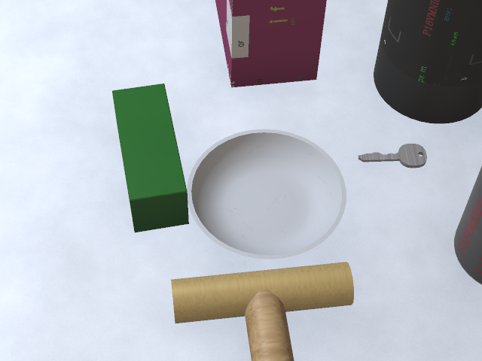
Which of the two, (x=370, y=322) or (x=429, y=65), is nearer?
(x=370, y=322)

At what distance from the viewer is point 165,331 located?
0.545 metres

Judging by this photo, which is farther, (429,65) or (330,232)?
(429,65)

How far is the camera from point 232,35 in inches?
24.43

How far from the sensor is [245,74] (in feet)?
2.148

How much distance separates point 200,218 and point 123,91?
109 millimetres

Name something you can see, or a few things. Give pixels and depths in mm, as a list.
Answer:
- key [403,156]: 626 mm
- hammer [263,301]: 530 mm

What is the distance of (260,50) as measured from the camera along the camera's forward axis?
25.04 inches

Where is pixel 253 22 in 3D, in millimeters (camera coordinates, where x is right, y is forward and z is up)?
(9, 613, 109)

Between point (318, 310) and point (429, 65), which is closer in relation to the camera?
point (318, 310)

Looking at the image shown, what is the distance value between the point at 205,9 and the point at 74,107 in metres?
0.142

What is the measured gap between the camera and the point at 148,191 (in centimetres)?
56.1

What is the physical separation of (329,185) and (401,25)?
0.390 feet

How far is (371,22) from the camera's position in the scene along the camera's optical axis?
0.709m

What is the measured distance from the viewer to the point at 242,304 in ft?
1.752

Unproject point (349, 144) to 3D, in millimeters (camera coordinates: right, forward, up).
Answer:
(78, 635, 26)

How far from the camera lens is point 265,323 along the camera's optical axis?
52.2 centimetres

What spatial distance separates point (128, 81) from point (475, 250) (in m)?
0.285
